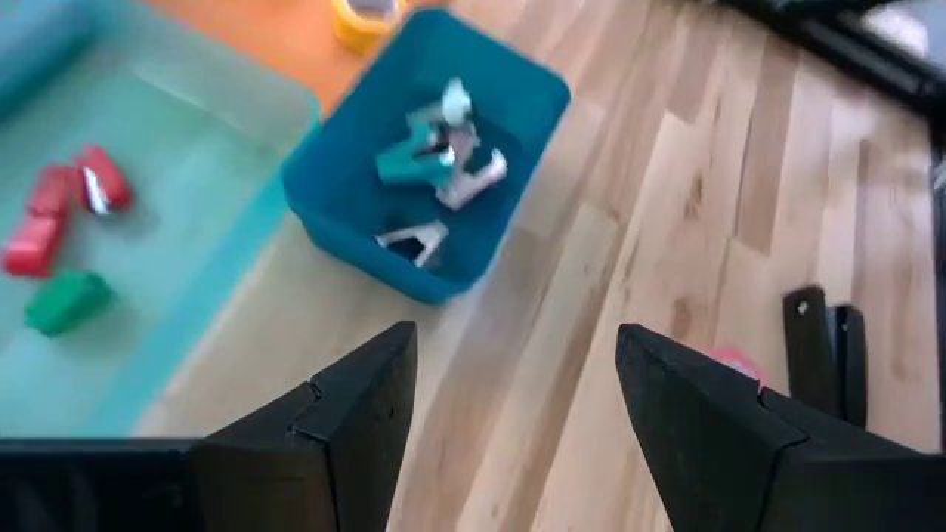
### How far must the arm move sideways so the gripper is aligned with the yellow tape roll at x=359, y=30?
102 mm to the left

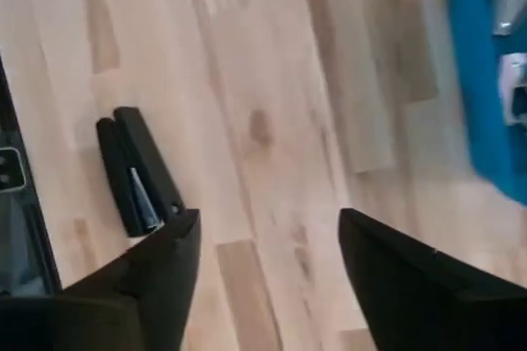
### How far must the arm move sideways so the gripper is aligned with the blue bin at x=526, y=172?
219 mm to the right

